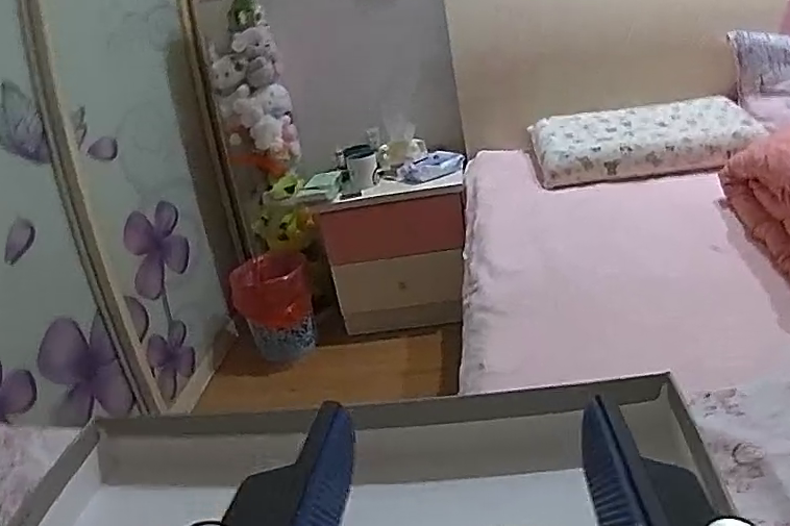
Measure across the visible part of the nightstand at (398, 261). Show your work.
Real size ~ 46.1 cm
Opposite edges: (387, 179), (407, 327)
Apparent size = sqrt((407 - 387)**2 + (327 - 179)**2) = 149 px
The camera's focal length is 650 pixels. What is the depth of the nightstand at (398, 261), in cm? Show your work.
Distance from the camera = focal length * real size / apparent size = 650 * 46.1 / 149 = 201.1 cm
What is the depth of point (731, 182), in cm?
137.3
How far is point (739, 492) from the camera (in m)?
0.256
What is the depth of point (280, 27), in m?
2.022
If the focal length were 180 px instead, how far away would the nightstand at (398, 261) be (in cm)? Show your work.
Distance from the camera = focal length * real size / apparent size = 180 * 46.1 / 149 = 55.7 cm
